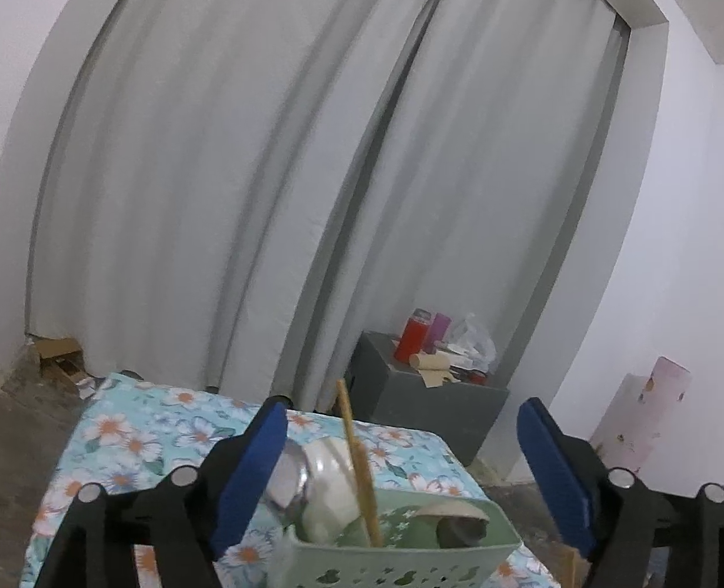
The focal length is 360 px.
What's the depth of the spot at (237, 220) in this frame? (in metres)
1.11 m
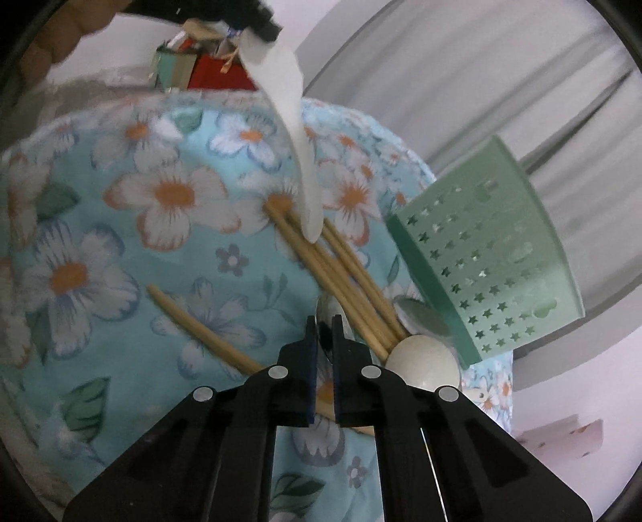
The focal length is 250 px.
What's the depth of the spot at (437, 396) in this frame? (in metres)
0.06 m
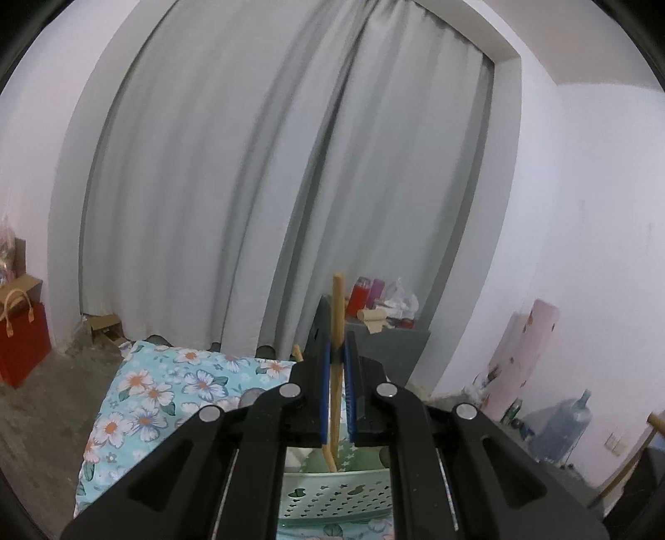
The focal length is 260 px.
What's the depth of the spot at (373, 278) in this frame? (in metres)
1.44 m
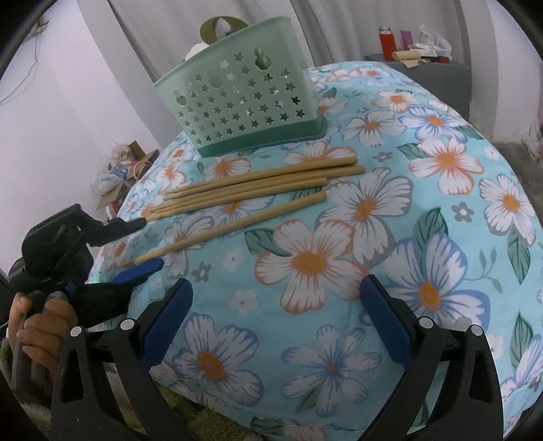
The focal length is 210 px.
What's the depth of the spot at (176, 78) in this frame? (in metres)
0.20 m
